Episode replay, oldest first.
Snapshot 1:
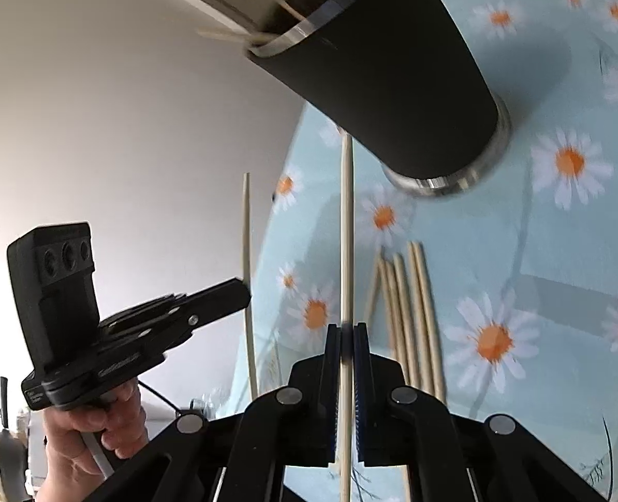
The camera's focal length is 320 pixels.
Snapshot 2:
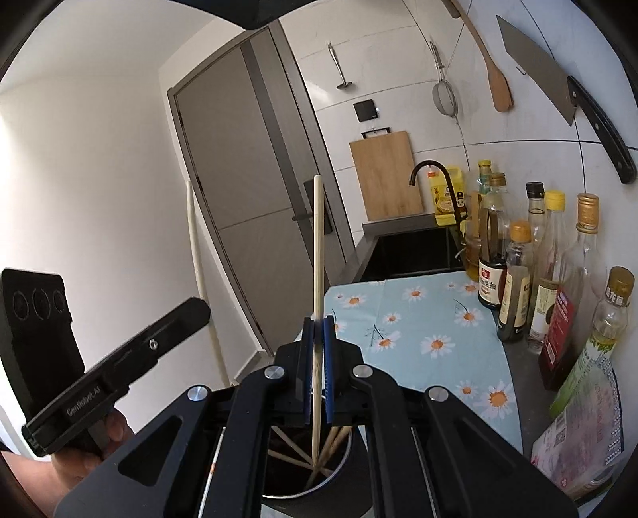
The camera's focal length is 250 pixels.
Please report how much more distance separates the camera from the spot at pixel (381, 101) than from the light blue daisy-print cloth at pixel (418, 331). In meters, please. 0.403
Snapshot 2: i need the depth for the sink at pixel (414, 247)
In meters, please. 0.967
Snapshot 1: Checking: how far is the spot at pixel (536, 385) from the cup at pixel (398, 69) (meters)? 0.191
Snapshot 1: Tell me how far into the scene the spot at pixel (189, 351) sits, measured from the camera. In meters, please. 1.339
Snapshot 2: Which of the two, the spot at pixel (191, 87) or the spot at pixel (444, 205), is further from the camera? spot at pixel (191, 87)
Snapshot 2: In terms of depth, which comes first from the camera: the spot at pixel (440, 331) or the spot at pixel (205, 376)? spot at pixel (440, 331)
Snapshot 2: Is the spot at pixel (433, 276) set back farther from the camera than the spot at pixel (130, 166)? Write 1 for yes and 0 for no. 0
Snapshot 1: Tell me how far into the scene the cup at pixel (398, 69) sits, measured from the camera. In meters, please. 0.130
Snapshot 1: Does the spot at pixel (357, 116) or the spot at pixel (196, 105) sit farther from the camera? spot at pixel (196, 105)
